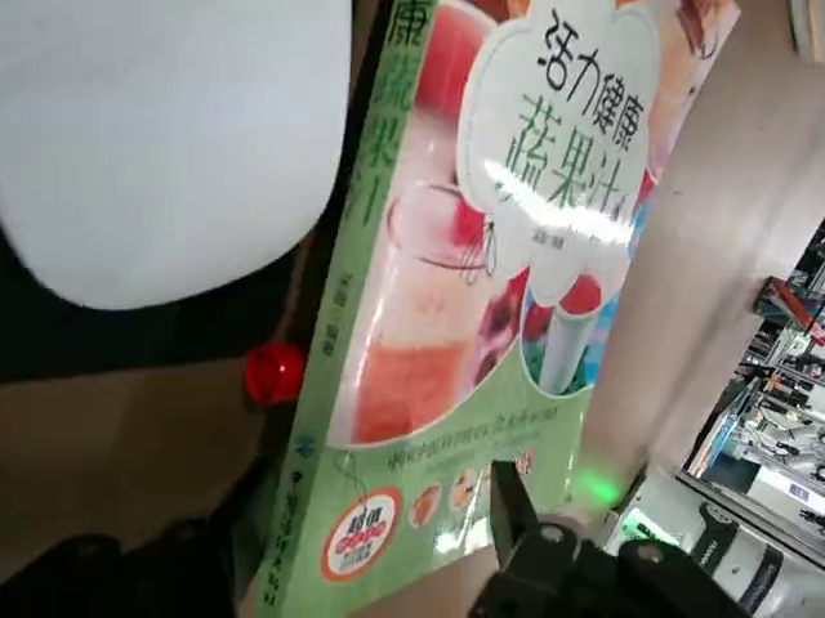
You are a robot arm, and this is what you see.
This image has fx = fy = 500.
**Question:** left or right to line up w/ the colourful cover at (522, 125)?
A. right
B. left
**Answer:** A

